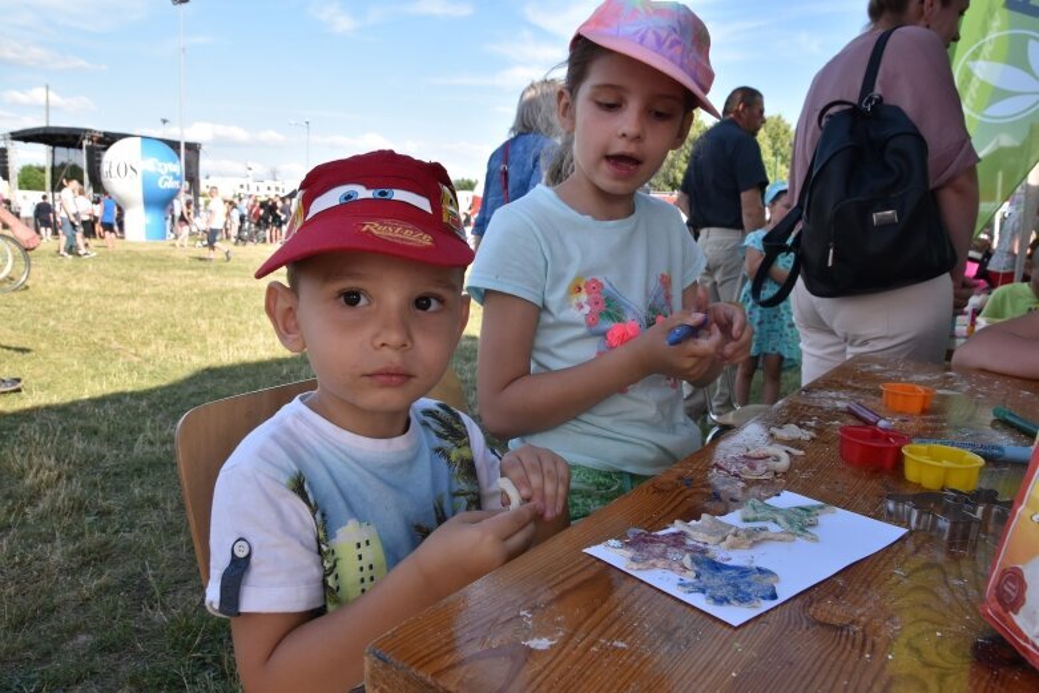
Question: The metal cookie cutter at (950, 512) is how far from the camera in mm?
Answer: The camera is 851 millimetres from the metal cookie cutter at (950, 512).

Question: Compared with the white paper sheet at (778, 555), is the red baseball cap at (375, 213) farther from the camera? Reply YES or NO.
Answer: YES

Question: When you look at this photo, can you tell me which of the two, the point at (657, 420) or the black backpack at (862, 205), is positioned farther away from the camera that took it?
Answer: The black backpack at (862, 205) is deeper.

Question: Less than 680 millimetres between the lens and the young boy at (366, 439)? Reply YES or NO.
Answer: NO

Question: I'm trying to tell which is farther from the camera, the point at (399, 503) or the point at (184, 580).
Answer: The point at (184, 580) sits farther back.

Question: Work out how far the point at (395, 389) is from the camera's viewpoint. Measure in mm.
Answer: Roughly 899 millimetres from the viewpoint.

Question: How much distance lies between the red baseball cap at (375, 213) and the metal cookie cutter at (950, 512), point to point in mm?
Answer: Somewhere around 587 millimetres.

